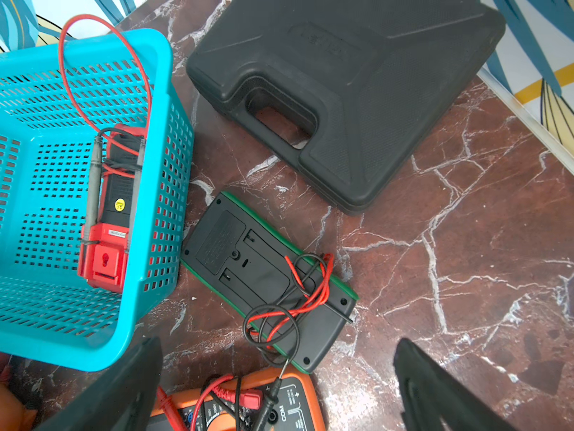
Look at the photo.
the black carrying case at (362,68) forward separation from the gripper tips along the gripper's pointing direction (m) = 0.175
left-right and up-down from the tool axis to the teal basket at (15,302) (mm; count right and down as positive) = (-271, 104)
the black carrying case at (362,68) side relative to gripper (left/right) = right
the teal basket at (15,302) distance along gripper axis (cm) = 12.1
